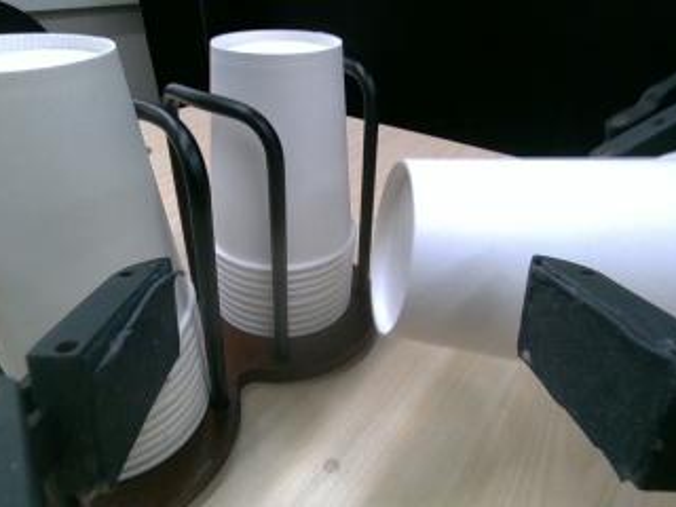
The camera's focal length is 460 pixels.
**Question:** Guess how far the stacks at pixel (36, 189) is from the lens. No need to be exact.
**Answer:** 11 cm

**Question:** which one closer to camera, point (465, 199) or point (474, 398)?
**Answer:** point (465, 199)

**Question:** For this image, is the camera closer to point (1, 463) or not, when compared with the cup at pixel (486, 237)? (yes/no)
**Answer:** yes

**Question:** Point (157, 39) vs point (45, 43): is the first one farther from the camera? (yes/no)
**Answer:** yes

